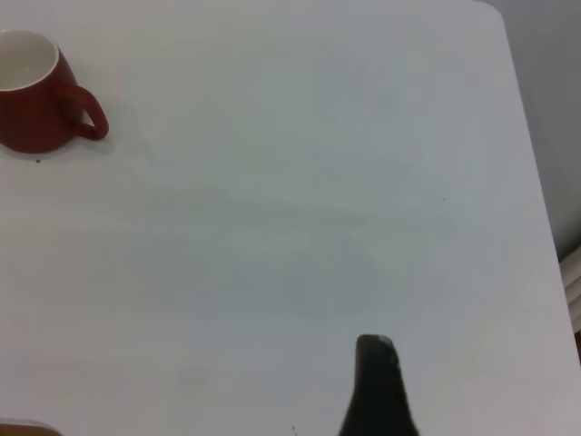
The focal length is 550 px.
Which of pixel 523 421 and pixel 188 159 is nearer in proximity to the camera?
pixel 523 421

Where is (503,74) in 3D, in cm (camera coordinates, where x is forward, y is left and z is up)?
(66.3, -25.9, 17.7)

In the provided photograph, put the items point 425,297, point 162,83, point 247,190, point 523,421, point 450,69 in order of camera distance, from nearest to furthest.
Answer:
point 523,421, point 425,297, point 247,190, point 162,83, point 450,69

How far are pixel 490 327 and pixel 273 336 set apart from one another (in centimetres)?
19.7

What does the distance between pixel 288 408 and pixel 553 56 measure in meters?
0.61

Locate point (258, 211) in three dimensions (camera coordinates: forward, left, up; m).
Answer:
(0.543, 0.027, 0.011)

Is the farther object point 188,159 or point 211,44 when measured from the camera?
point 211,44

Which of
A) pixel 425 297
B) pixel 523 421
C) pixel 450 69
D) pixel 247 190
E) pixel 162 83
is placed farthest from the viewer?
pixel 450 69

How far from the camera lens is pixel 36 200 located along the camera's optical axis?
0.53 metres

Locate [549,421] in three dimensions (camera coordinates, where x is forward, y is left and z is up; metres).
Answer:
(0.468, -0.222, -0.167)

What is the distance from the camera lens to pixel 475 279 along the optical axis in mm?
527

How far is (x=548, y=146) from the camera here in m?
0.90

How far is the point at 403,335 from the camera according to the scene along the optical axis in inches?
19.43

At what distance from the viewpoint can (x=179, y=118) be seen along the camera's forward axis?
59.0cm

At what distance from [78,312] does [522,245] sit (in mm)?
421

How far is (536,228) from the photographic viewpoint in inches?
22.07

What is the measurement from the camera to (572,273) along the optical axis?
1080 millimetres

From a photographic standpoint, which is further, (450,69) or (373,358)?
(450,69)

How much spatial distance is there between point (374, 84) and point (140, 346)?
15.17 inches

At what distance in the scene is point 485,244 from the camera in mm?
546

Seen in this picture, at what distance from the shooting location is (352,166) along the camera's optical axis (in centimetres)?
57.9

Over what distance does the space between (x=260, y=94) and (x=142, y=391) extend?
33.7cm

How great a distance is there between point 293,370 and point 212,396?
0.230 ft
